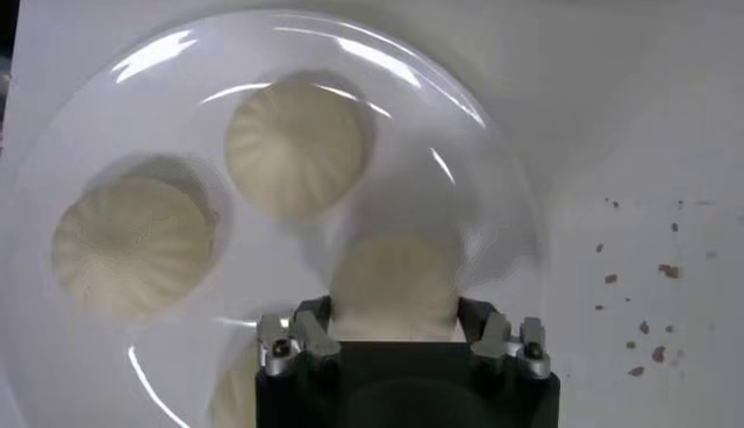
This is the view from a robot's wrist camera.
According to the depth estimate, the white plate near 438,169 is 0.24 m from the camera.
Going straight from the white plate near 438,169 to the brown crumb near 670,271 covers 0.18 m.
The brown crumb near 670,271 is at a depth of 0.26 m.
